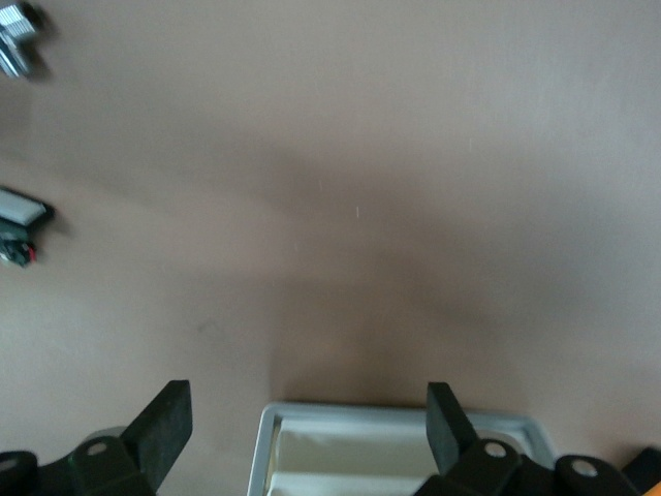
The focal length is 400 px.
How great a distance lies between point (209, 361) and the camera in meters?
0.398

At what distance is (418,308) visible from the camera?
356 mm

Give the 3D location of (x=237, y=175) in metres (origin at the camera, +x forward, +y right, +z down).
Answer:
(0.305, -0.074, -0.059)

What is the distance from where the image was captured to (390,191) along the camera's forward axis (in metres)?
0.306

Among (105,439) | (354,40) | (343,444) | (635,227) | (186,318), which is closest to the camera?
(105,439)

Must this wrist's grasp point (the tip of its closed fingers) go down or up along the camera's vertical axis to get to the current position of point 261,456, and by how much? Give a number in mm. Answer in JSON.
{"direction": "down", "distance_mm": 121}

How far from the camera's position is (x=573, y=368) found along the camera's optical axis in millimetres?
382

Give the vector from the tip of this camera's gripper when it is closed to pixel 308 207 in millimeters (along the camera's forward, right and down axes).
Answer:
(151, -10, -98)

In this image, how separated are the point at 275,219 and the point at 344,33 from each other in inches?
5.60

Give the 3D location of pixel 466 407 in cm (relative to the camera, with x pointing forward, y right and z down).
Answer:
(41.4, 13.8, 16.1)

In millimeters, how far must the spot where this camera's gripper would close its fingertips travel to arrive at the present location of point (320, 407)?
265

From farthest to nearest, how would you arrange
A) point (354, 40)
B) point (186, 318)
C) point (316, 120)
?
point (186, 318) → point (316, 120) → point (354, 40)

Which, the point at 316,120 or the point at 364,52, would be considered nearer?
the point at 364,52

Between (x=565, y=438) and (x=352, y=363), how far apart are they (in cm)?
25.4

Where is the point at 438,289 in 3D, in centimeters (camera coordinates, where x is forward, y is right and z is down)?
(34.6, 9.0, 3.2)

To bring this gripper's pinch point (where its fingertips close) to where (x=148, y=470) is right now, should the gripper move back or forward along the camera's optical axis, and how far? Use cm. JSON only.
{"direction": "back", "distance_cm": 4.6}

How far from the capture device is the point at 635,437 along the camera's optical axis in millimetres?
425

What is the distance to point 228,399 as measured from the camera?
42.3cm

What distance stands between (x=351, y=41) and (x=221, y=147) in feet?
0.385

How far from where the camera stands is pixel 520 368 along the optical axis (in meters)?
0.385

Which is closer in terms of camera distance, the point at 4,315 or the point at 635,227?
the point at 635,227

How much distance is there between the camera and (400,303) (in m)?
0.355

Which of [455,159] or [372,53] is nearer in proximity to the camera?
[372,53]

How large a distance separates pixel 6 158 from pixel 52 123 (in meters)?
0.053

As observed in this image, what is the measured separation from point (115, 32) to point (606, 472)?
33.3 centimetres

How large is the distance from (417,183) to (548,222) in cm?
11.0

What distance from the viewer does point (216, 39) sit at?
261 mm
